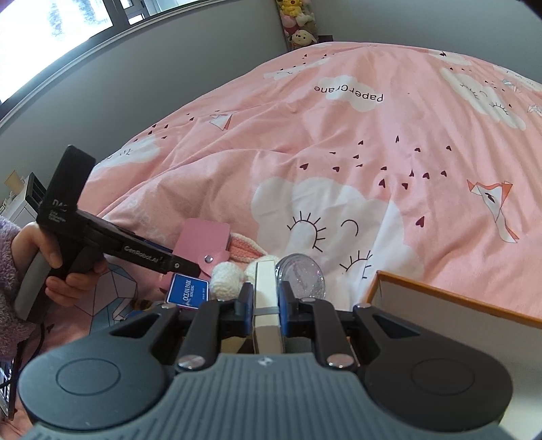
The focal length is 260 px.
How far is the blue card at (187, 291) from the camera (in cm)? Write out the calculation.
Actual span ≈ 3.7 cm
Endpoints: (169, 287), (208, 297)
Span in the image = √((208 − 169)² + (297 − 287)²) = 40 px
Depth = focal length × actual span ÷ span in the image = 260 × 3.7 ÷ 40 = 24.1 cm
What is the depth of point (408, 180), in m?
0.30
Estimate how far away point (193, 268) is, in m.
0.26
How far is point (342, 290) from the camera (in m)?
0.27
